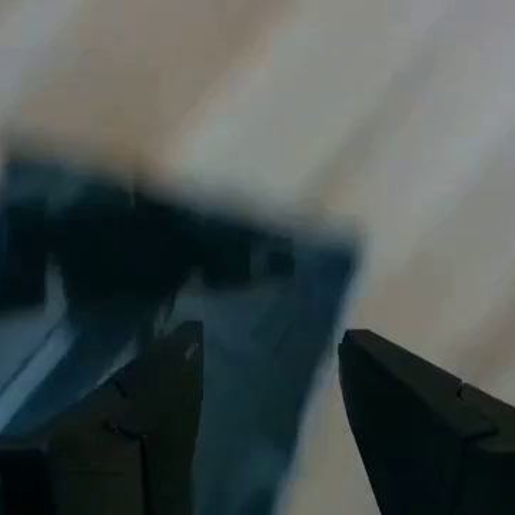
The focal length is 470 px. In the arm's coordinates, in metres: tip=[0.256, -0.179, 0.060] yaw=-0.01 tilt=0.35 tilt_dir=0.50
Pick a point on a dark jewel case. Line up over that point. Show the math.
Dark jewel case: pixel (156, 309)
Where the gripper would land: (209, 288)
Offset right in the picture ≈ -0.019 m
Offset up in the picture ≈ -0.006 m
Picture right, in the arm's axes = (cos(yaw), sin(yaw)) = (cos(-0.01), sin(-0.01)) = (1.000, -0.010)
Picture up, in the arm's axes = (-sin(yaw), cos(yaw)) = (0.010, 1.000)
Move = offset right * picture right + offset up * picture up = -0.019 * (1.000, -0.010) + (-0.006) * (0.010, 1.000) = (-0.019, -0.006) m
New position = tip + move = (0.256, -0.179) + (-0.019, -0.006) = (0.237, -0.185) m
Distance to move = sqrt((-0.019)^2 + (-0.006)^2) = 0.01992 m
Lined up to begin with (within 0.02 m)? 0.01992 < 0.02, so yes
